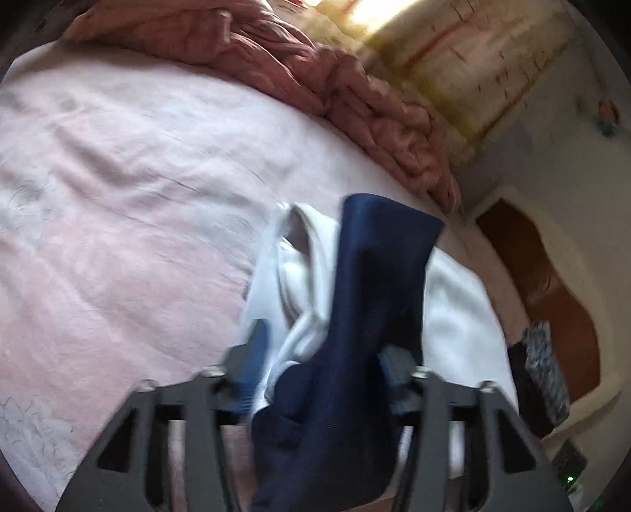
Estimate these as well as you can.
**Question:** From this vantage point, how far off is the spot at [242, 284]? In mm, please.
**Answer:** 154 millimetres

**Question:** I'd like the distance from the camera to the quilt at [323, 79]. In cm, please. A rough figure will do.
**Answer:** 51 centimetres

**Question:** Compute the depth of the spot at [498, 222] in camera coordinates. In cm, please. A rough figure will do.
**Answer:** 115 centimetres

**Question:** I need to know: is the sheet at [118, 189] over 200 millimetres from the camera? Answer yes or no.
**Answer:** No

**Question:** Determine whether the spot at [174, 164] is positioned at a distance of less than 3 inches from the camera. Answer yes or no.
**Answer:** No

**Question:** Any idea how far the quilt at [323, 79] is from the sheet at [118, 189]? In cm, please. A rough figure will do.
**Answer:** 61 centimetres

